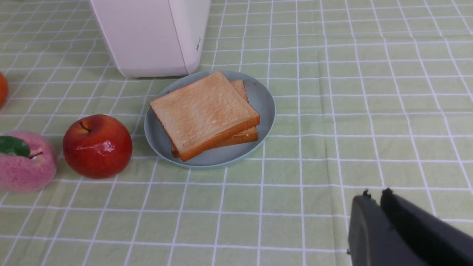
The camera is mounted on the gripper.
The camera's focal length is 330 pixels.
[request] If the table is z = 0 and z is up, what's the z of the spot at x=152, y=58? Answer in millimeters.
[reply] 59
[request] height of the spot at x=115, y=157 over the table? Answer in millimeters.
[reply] 45
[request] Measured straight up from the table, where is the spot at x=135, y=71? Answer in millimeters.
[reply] 35
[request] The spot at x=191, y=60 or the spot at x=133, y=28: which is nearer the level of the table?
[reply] spot at x=191, y=60
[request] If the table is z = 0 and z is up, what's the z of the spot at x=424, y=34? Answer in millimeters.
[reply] 0
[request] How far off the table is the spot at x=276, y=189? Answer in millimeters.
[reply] 0
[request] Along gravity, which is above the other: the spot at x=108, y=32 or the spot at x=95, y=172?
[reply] spot at x=108, y=32
